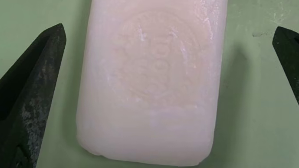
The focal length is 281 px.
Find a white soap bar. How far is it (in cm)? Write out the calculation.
Position in the image: (153, 63)
Edge pixels: (84, 54), (220, 70)
Size in pixels = sqrt((220 - 84)^2 + (70 - 54)^2) = 137 px
Physical size: about 5.9 cm
Depth = focal length * physical size / size in pixels = 281 * 5.9 / 137 = 12.1 cm
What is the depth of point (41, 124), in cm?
9.2
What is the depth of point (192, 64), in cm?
11.8
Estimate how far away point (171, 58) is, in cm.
11.7
